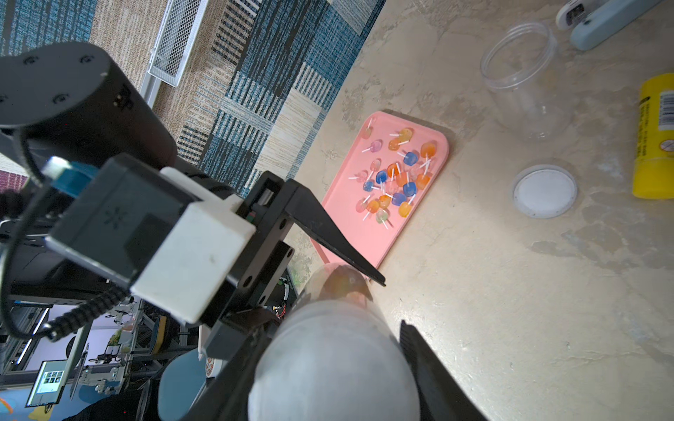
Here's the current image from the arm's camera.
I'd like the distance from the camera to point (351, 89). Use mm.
619
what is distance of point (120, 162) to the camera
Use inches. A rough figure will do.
3
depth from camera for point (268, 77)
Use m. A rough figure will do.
0.64
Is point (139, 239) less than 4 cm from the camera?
no
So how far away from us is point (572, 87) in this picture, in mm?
268
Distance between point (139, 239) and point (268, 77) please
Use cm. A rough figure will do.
67
